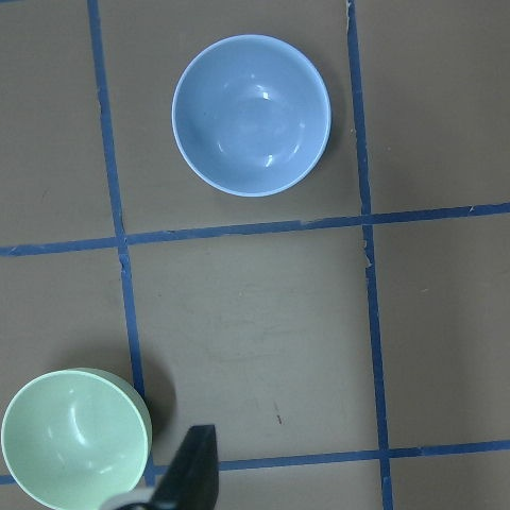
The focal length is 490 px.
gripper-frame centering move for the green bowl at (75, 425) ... Left: 26.7cm and down: 15.0cm
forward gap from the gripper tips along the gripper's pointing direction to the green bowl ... 31.9cm
